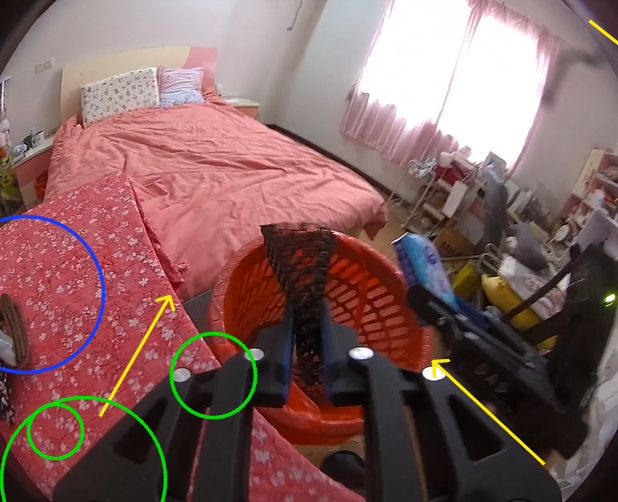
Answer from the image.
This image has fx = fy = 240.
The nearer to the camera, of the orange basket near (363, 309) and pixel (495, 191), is the orange basket near (363, 309).
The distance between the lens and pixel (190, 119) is 125.4 centimeters.
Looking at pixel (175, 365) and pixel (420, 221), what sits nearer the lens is pixel (175, 365).
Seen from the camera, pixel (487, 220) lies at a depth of 102.2 centimeters.
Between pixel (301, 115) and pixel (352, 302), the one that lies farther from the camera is pixel (301, 115).
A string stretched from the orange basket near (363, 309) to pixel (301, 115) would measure 275.6 centimeters.
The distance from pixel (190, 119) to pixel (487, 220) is 191.2 centimeters.
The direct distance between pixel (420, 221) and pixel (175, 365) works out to 204.1 centimeters.
